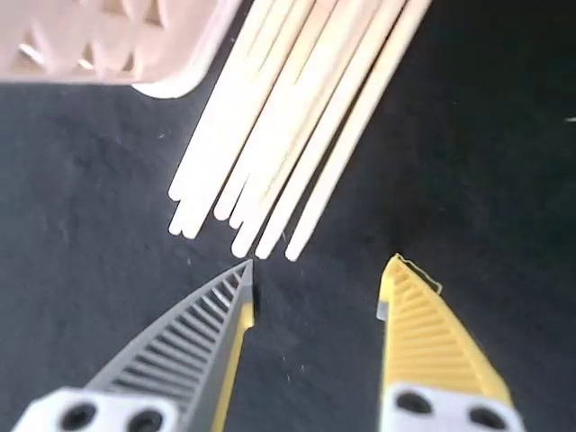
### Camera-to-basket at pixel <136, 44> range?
108 mm

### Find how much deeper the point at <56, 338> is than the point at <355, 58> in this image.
68 mm

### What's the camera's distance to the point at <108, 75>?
106 mm

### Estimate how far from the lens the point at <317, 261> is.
143 mm

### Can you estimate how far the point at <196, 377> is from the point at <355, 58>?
98 mm

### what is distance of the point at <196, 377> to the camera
84 mm

